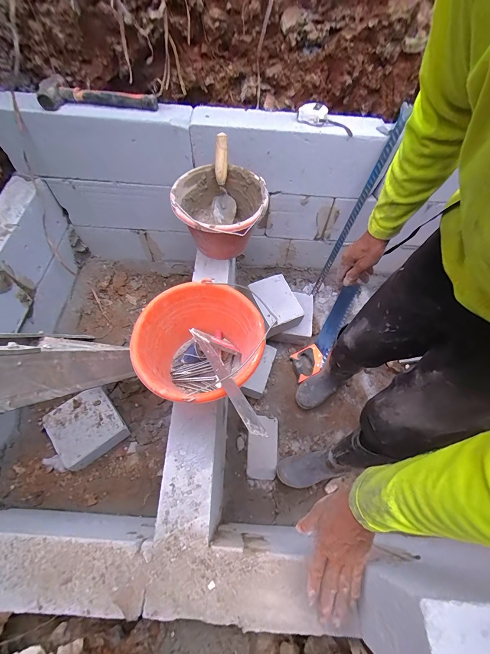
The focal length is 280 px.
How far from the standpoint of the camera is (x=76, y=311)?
1.204 meters

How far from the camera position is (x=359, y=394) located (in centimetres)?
109.1

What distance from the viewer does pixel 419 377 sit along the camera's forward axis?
52.1cm

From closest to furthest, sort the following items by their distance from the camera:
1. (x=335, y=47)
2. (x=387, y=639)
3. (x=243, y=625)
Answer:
(x=387, y=639) → (x=243, y=625) → (x=335, y=47)

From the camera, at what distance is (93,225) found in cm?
115.3

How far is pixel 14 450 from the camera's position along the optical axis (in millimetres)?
903

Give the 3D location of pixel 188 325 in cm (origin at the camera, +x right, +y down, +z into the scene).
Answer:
(-13.0, -0.4, 64.0)

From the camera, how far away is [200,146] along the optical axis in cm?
85.4

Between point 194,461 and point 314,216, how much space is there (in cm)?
91.9

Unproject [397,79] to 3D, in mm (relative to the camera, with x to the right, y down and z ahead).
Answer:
(434, -702, 788)

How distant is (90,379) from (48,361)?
0.428ft

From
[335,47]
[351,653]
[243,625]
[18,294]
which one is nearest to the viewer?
[243,625]

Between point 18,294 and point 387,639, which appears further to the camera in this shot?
point 18,294

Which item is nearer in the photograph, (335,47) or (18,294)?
(335,47)

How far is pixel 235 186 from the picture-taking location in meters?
0.805

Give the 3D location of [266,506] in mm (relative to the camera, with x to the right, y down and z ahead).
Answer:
(70, 571, 884)

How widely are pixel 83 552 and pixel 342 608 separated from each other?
0.433 metres

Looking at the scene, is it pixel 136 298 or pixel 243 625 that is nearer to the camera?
pixel 243 625

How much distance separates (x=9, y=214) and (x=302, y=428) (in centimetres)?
122.8

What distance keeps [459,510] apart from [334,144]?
90.4 cm

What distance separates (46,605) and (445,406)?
2.412 feet

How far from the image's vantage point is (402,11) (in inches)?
26.82

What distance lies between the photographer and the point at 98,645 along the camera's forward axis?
513 millimetres
